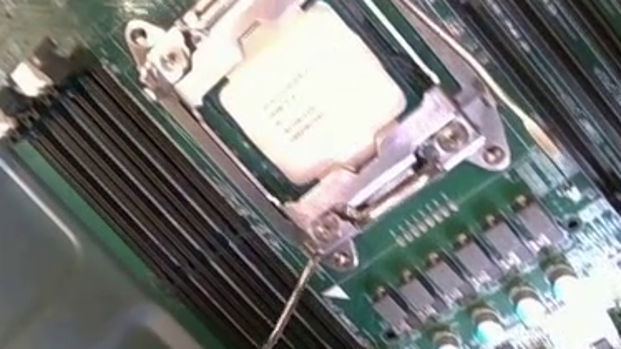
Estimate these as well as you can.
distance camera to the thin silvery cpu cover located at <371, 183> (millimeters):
191
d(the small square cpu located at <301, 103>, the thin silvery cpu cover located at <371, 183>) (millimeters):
31
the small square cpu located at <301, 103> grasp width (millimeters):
41
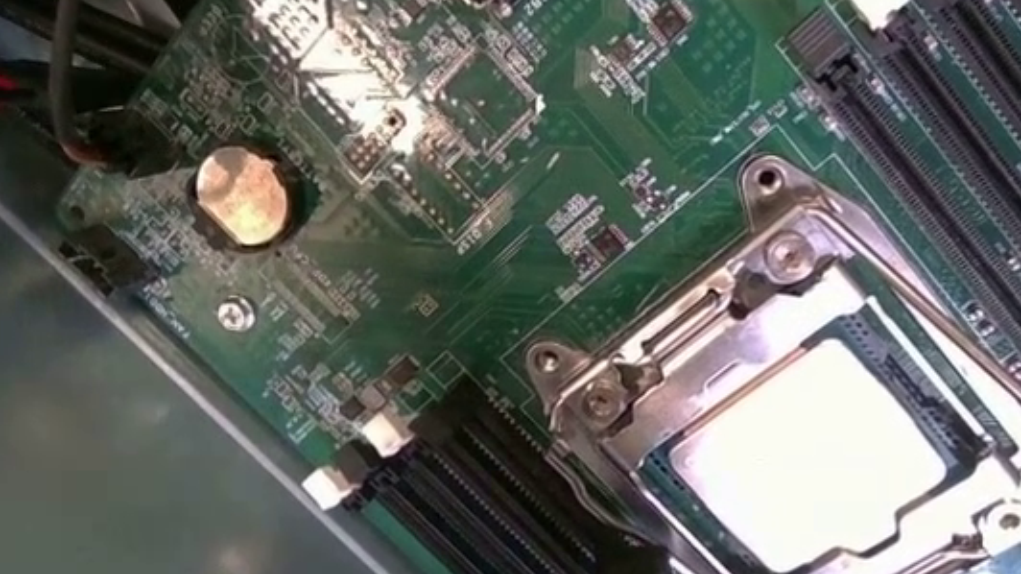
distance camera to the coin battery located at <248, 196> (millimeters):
149
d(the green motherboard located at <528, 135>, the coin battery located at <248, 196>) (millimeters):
57
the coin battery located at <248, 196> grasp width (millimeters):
21
